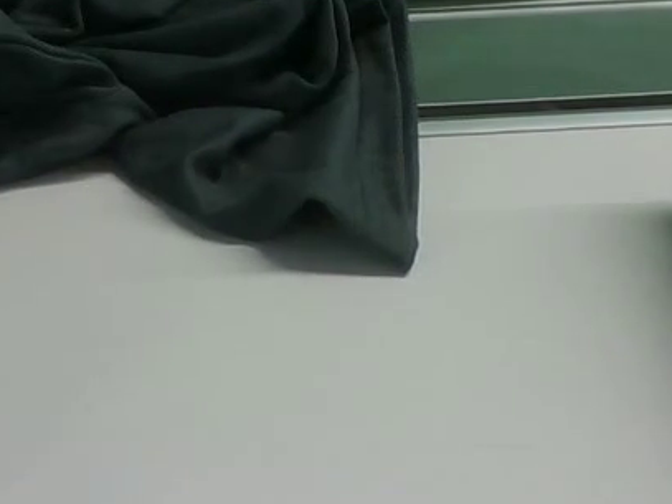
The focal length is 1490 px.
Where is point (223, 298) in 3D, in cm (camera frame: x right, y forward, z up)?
(-3.4, 45.4, -1.4)

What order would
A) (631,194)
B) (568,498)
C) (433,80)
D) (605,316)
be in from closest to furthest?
(568,498), (605,316), (631,194), (433,80)

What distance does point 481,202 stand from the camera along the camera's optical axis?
0.509 m

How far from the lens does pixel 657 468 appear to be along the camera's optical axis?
387 mm

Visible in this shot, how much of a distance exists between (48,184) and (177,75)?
0.059 m

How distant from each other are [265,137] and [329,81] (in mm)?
37

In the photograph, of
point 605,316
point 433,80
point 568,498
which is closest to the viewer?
point 568,498

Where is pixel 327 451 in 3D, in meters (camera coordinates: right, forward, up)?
(-0.002, 0.389, -0.052)

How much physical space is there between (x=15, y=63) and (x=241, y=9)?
87 mm

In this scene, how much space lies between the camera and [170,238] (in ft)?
1.590

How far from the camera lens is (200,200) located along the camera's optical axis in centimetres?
49.2

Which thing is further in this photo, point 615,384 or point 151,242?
point 151,242

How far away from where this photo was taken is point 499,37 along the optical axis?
630 mm

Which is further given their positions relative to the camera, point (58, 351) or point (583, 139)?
point (583, 139)

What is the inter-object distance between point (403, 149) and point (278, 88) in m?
0.050

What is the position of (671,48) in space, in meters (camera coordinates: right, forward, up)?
(0.133, 0.618, 0.081)

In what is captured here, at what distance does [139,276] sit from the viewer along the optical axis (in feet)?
1.515

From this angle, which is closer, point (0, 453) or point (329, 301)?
point (0, 453)

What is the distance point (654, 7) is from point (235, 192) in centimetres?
24.9

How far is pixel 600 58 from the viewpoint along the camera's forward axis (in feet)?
2.003

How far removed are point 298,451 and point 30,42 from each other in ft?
0.614

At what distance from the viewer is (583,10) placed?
65.6 cm

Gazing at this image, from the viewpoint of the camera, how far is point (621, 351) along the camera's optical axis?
43.4 cm
